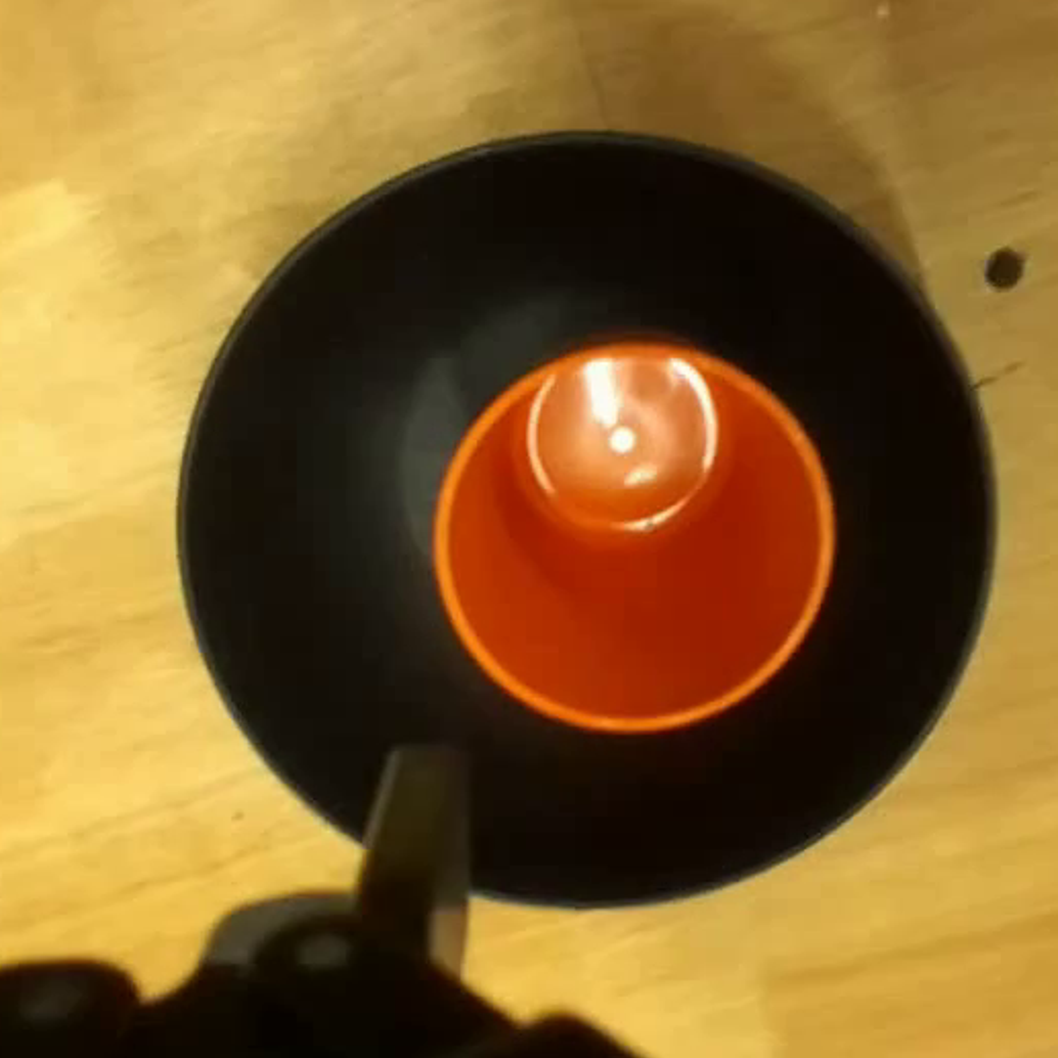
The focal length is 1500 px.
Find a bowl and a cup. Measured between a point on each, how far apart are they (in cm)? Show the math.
Bowl: at (305, 514), depth ≈ 35.9 cm
Cup: at (633, 604), depth ≈ 37.1 cm
Offset across the image ≈ 8.1 cm
Depth offset = 37.1 - 35.9 = 1.2 cm
Distance = √(offset across the image² + depth offset²) = √(8.1² + 1.2²) = 8.2 cm
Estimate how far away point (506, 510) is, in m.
0.374
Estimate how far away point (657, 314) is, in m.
0.366
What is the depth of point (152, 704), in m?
0.420
